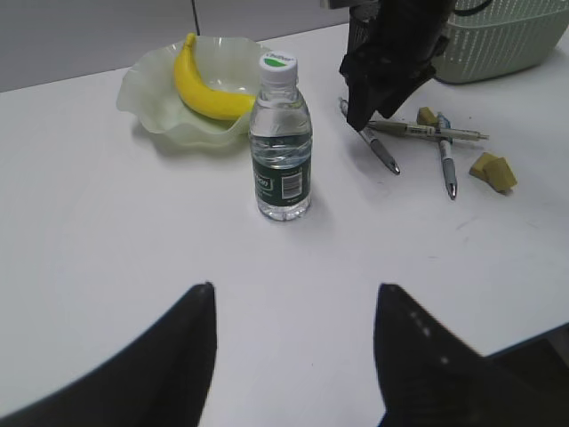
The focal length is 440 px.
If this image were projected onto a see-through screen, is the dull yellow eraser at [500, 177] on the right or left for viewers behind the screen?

Left

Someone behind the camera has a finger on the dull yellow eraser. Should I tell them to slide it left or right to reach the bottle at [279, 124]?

Left

